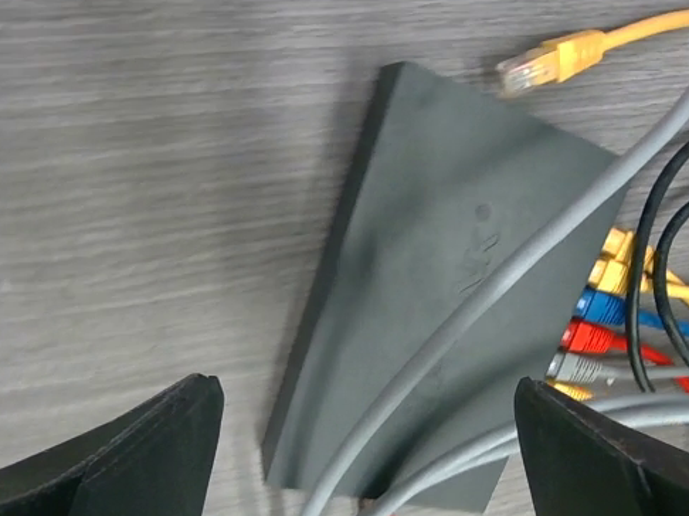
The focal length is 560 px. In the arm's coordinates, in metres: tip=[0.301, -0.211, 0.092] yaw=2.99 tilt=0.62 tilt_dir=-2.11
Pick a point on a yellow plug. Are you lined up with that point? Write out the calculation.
Yellow plug: pixel (553, 63)
Going straight down, the gripper lands at: (329, 329)
Error right in the picture ≈ 0.081 m
Error up in the picture ≈ 0.090 m
Picture right, in the arm's axes = (cos(yaw), sin(yaw)) = (cos(2.99), sin(2.99)) = (-0.989, 0.151)
Picture up, in the arm's axes = (-sin(yaw), cos(yaw)) = (-0.151, -0.989)
Move = error right * picture right + error up * picture up = 0.081 * (-0.989, 0.151) + 0.090 * (-0.151, -0.989) = (-0.094, -0.077) m
Goal = tip + move = (0.301, -0.211) + (-0.094, -0.077) = (0.207, -0.288) m
Length of the move = sqrt((-0.094)^2 + (-0.077)^2) = 0.122 m
Lined up (within 0.02 m)? 0.122 >= 0.02, so no
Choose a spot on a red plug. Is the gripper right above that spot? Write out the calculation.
Red plug: pixel (587, 339)
Going straight down, the gripper lands at: (329, 329)
Error right in the picture ≈ 0.114 m
Error up in the picture ≈ -0.017 m
Picture right, in the arm's axes = (cos(yaw), sin(yaw)) = (cos(2.99), sin(2.99)) = (-0.989, 0.151)
Picture up, in the arm's axes = (-sin(yaw), cos(yaw)) = (-0.151, -0.989)
Move = error right * picture right + error up * picture up = 0.114 * (-0.989, 0.151) + (-0.017) * (-0.151, -0.989) = (-0.110, 0.034) m
Goal = tip + move = (0.301, -0.211) + (-0.110, 0.034) = (0.191, -0.177) m
Length of the move = sqrt((-0.110)^2 + 0.034^2) = 0.115 m
Lined up (within 0.02 m)? 0.115 >= 0.02, so no
